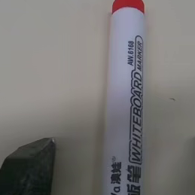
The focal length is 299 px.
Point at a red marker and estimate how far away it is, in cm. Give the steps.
Position in the image: (124, 150)
Edges: (104, 147), (142, 148)
Size in the image = sqrt((142 - 104)^2 + (148 - 147)^2) = 38 px
True size: about 1.3 cm
Depth = focal length * true size / size in the image = 299 * 1.3 / 38 = 10.2 cm
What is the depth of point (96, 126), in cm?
11.2
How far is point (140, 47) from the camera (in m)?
0.111
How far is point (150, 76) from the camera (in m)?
0.120
